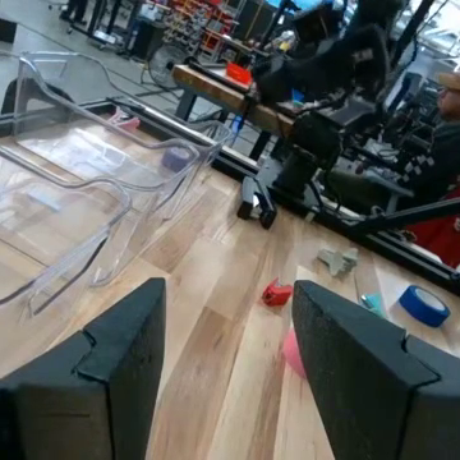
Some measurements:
If the gripper were to line up with the small red staple remover, would it shift left or right? Answer in a sentence.
=> From the hand's current position, the small red staple remover is to the right.
What advance is still needed to bring the fingertips level with the small red staple remover in metres? No need to be exact. Answer in a sentence.
=> Along the gripper's pointing direction, the small red staple remover lies ahead of the fingertips by 0.30 m.
